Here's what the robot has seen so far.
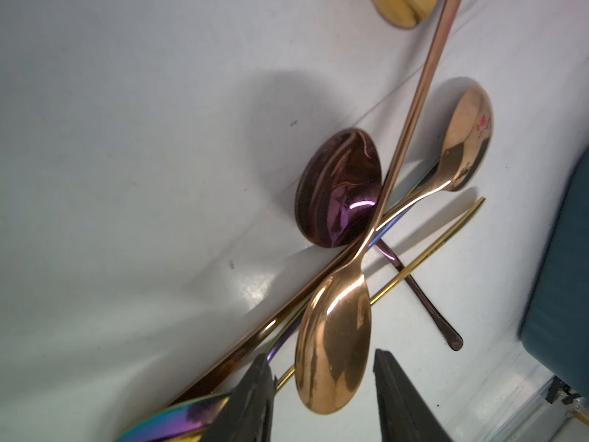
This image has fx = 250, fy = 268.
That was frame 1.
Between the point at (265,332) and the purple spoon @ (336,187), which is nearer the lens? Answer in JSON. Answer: {"answer": "purple spoon @ (336,187)"}
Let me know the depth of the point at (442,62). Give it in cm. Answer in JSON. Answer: {"answer_cm": 9.6}
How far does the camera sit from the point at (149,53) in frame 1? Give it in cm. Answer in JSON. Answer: {"answer_cm": 6.5}
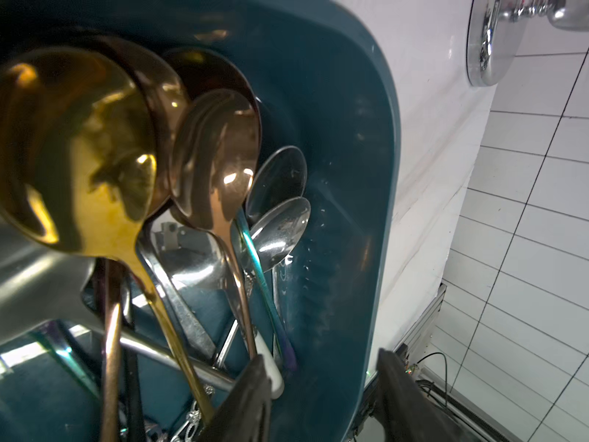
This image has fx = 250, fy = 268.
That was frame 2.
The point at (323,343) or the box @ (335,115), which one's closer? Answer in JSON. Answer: {"answer": "box @ (335,115)"}
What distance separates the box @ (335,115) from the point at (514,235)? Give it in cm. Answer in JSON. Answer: {"answer_cm": 53.2}
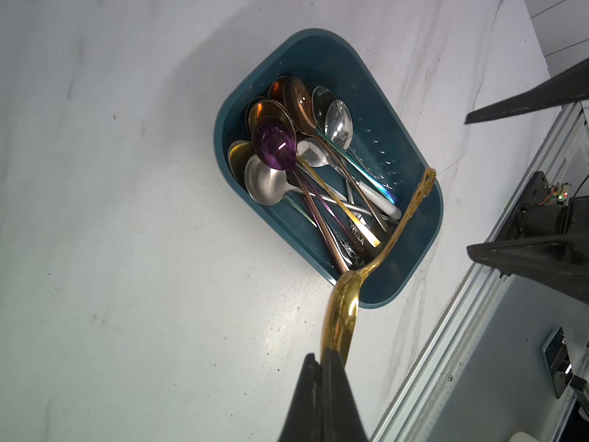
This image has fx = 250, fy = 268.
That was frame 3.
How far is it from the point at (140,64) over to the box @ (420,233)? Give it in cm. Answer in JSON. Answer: {"answer_cm": 32.6}
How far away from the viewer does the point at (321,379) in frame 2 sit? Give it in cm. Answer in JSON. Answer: {"answer_cm": 18.5}
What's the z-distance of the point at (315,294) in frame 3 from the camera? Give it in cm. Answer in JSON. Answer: {"answer_cm": 30.4}
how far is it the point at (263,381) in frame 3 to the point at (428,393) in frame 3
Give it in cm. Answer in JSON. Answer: {"answer_cm": 29.7}
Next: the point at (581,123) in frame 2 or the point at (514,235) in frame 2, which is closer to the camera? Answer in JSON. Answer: {"answer": "point at (581,123) in frame 2"}
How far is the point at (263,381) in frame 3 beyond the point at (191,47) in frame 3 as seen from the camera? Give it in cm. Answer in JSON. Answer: {"answer_cm": 5.9}
